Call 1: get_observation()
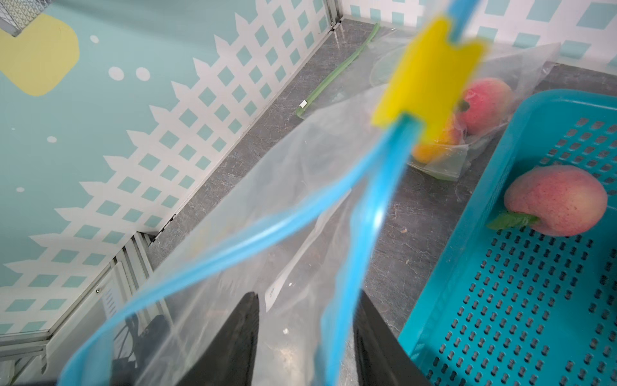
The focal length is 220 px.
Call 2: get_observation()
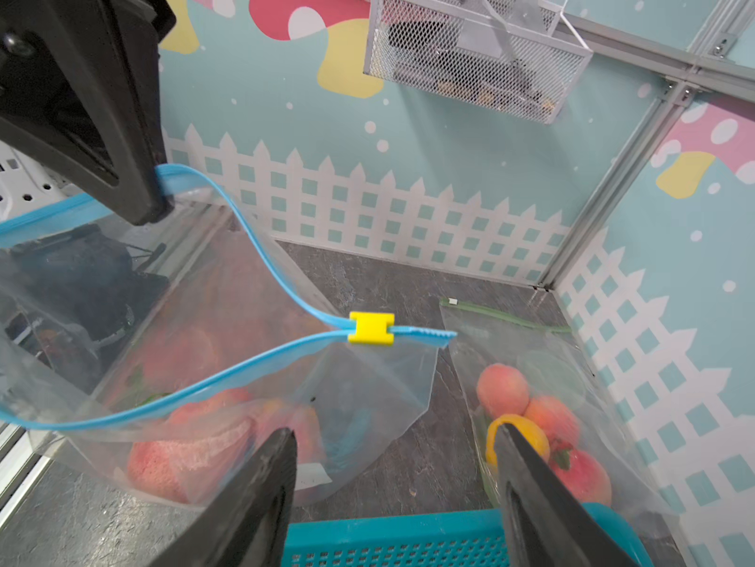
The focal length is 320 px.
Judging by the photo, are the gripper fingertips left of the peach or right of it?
Left.
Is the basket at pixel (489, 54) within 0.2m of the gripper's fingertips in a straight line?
No.
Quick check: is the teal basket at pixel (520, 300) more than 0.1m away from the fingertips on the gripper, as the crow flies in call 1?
Yes.
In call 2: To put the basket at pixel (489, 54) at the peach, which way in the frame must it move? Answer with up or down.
Down.
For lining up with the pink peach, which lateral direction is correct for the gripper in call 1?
Right.
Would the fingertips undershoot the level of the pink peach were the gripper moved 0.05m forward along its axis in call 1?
Yes.
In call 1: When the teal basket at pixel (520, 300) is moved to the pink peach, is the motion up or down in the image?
Up.
